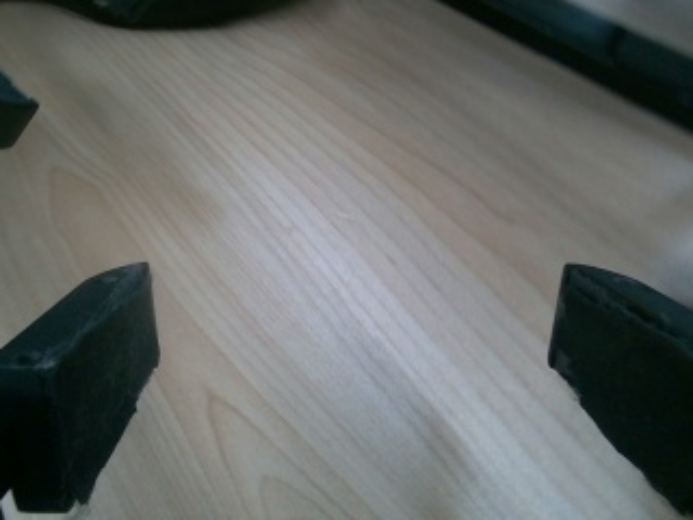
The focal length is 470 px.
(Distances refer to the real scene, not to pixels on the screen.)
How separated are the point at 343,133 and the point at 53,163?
0.129 m

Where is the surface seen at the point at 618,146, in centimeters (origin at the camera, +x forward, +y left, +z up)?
(20.9, -11.6, 4.9)

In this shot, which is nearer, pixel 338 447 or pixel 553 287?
pixel 338 447

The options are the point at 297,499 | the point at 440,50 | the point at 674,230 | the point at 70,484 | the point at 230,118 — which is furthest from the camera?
the point at 440,50

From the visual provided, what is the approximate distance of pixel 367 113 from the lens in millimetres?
216

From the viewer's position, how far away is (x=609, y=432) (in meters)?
0.082

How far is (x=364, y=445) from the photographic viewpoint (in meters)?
0.146

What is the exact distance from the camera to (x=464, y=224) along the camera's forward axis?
0.187 m

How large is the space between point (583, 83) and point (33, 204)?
252 millimetres

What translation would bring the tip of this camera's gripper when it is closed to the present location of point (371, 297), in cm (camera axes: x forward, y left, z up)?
(5.8, -0.8, -0.7)

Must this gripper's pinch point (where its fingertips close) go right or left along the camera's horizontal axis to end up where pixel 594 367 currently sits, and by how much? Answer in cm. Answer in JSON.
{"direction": "right", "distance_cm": 4.2}

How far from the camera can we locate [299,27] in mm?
247

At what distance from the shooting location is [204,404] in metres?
0.151

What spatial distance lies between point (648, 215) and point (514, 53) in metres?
0.103

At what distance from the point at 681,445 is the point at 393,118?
6.83 inches

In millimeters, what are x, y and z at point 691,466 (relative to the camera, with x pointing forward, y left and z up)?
(67, -47, -28)

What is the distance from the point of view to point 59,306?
0.071 meters

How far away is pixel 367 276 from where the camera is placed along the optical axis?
17.5cm

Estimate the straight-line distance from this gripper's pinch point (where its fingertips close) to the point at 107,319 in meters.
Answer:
0.057

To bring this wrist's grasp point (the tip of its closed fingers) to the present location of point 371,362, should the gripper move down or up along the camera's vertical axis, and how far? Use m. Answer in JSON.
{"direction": "down", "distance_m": 0.028}

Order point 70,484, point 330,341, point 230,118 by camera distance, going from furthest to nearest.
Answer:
point 230,118
point 330,341
point 70,484

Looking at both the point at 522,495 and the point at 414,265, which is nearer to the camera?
the point at 522,495

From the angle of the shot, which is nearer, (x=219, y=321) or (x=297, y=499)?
(x=297, y=499)

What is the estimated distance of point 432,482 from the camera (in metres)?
0.142

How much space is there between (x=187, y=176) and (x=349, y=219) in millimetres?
72

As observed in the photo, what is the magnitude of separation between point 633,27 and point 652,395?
24.5cm

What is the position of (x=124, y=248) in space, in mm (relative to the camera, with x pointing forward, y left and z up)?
(179, 87, 5)
